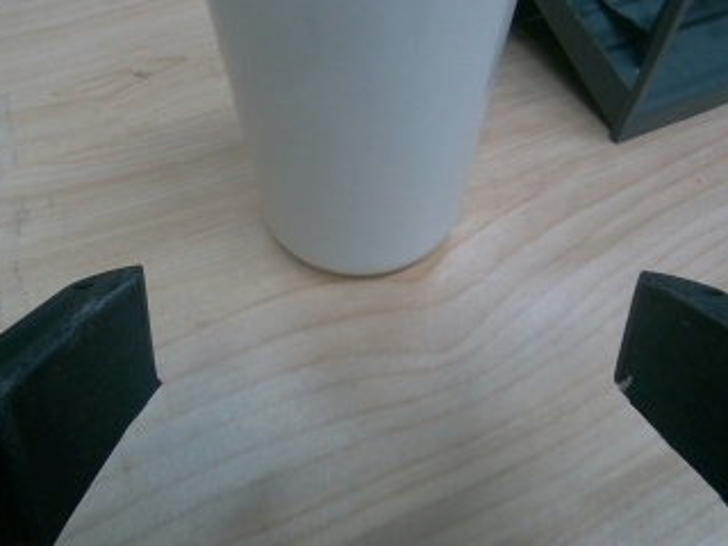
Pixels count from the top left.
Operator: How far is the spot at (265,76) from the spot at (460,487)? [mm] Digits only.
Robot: 110
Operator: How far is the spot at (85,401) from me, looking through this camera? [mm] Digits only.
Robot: 69
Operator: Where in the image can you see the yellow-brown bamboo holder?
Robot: no yellow-brown bamboo holder in this image
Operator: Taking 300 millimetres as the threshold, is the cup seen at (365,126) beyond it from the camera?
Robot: no
